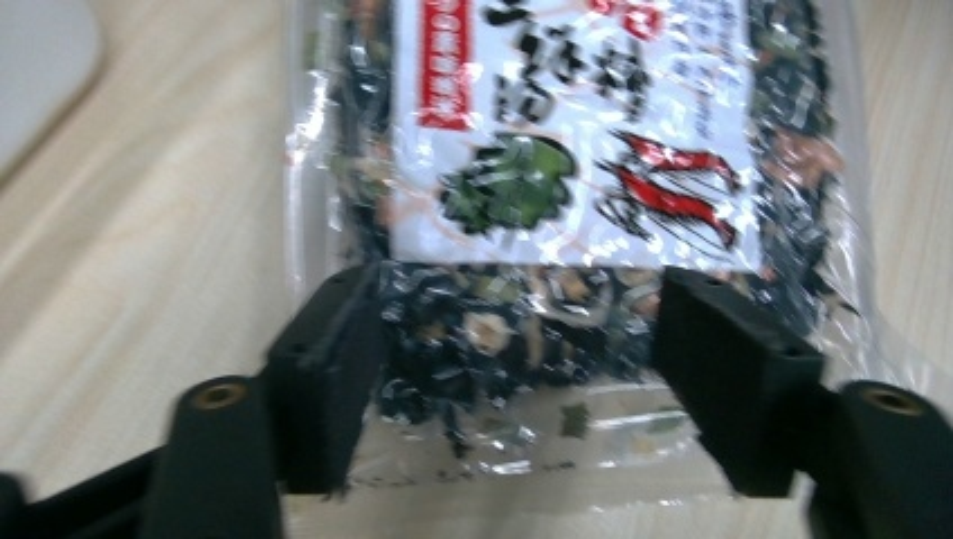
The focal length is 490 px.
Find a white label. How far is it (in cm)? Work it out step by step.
Pixel: (563, 169)
Edge pixels: (394, 134), (745, 134)
Apparent size = 745 − 394 = 351 px
Actual size ≈ 10.1 cm
Distance = focal length × actual size / apparent size = 490 × 10.1 / 351 = 14.1 cm
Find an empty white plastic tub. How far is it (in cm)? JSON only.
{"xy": [34, 68], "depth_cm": 12.3}
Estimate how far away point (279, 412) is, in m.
0.067
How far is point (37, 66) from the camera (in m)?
0.123
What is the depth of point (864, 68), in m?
0.182
